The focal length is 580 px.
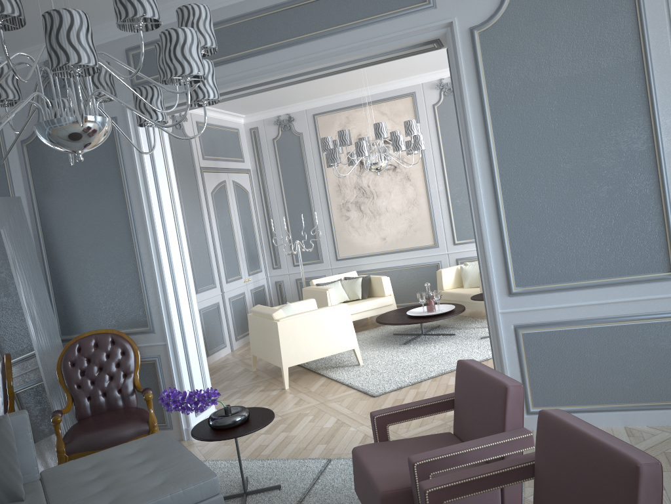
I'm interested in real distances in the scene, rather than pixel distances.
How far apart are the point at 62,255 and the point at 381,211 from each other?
3905 millimetres

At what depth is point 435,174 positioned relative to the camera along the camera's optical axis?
6805 mm

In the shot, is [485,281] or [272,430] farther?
[272,430]

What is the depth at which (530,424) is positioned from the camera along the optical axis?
3165mm

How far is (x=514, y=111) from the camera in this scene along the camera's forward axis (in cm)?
304

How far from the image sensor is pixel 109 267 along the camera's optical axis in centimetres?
394

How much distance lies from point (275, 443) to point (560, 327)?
181 centimetres

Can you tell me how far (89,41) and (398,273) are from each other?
5837mm

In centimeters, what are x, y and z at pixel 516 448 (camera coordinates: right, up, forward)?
(63, -72, 202)

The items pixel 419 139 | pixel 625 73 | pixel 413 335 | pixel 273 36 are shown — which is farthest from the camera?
pixel 413 335

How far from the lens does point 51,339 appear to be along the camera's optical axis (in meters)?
3.92

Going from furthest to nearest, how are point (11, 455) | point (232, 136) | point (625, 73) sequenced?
point (232, 136), point (625, 73), point (11, 455)

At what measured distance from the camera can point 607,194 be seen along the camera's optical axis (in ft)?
9.63

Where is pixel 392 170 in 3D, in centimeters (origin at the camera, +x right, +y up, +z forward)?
(69, 85, 695)

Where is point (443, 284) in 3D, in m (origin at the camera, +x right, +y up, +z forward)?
(1.16, -0.46, 6.22)

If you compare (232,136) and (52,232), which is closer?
(52,232)

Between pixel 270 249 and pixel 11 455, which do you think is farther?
pixel 270 249

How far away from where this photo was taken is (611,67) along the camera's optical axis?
2876 millimetres

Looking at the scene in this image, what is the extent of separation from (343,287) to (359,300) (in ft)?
0.80

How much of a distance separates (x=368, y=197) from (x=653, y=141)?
4381 millimetres

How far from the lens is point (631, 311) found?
2.95 metres

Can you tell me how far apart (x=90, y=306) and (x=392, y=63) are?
147 inches

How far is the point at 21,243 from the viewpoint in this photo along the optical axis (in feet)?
12.8
